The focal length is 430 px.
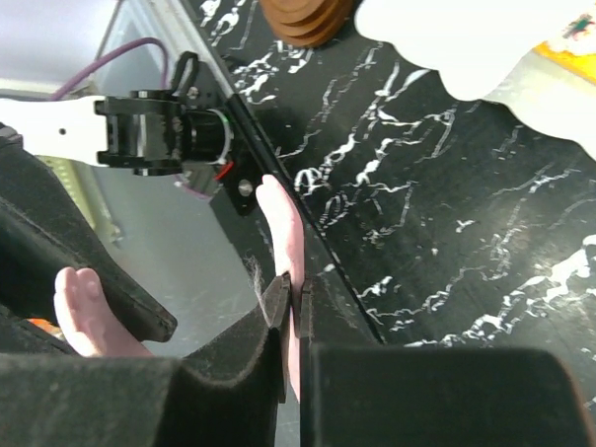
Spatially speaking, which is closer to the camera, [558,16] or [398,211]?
[558,16]

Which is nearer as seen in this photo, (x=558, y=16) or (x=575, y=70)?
(x=558, y=16)

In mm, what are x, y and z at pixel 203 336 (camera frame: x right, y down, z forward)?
(-135, 163, 619)

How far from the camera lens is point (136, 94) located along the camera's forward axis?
16.76 inches

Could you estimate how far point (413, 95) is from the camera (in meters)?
0.364

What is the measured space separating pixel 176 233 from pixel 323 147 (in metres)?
0.298

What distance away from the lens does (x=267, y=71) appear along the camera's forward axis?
0.474 meters

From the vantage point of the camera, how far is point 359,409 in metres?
0.031

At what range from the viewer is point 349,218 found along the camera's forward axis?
42.4 cm

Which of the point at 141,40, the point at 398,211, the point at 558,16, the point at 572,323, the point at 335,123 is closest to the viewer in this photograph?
the point at 558,16

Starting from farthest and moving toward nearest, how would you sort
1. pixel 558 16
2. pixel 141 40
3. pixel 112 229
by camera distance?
pixel 112 229 > pixel 141 40 > pixel 558 16

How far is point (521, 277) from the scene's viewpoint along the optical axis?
1.053 ft

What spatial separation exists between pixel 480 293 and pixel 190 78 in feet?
1.316

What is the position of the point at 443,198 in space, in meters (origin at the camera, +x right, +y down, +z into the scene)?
(0.123, -0.021, 0.356)

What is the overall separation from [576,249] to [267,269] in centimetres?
32.0

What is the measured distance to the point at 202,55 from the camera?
21.42 inches

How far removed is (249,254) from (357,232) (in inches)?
6.44

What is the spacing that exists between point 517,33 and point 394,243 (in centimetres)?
23.6

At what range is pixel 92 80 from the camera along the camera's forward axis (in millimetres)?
742

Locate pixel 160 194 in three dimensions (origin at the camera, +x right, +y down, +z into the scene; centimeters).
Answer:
(-20.5, -4.2, 65.0)

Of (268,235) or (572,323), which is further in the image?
(268,235)

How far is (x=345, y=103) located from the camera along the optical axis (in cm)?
41.1

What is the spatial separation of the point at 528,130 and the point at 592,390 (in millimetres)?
196
